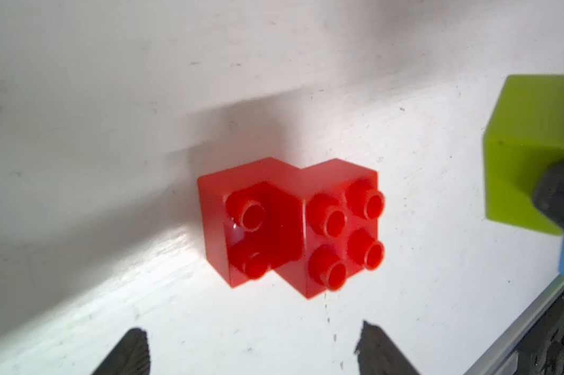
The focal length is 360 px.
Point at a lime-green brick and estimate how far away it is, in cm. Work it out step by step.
Location: (534, 122)
Edges: (516, 225), (539, 75)
Apparent span = sqrt((539 - 516)^2 + (225 - 75)^2) = 152 px
Actual span ≈ 4.5 cm
Distance = focal length * actual span / apparent span = 360 * 4.5 / 152 = 10.7 cm
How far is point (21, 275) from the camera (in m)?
0.100
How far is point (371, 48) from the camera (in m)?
0.151
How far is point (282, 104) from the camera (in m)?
0.133
